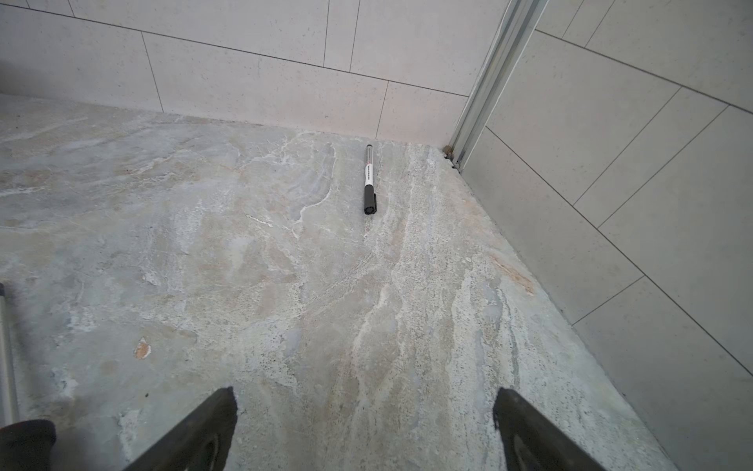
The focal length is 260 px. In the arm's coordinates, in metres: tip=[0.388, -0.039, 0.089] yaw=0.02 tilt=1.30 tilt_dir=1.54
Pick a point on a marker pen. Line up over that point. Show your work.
Marker pen: at (370, 197)
Going straight down, the gripper lands at: (343, 446)
Offset right in the image: about 0.011 m
Offset up in the image: about 0.213 m
Image right, in the arm's axes = (cos(yaw), sin(yaw)) = (cos(0.02), sin(0.02)) = (1.000, 0.020)
Image up, in the arm's axes = (-sin(yaw), cos(yaw)) = (-0.020, 1.000)
Move = offset right * image right + offset up * image up = 0.011 * (1.000, 0.020) + 0.213 * (-0.020, 1.000) = (0.007, 0.213) m
Goal = tip + move = (0.388, -0.039) + (0.007, 0.213) = (0.395, 0.174) m
Length of the move = sqrt(0.007^2 + 0.213^2) = 0.213 m
Lined up before moving (within 0.02 m)? 0.213 >= 0.02, so no
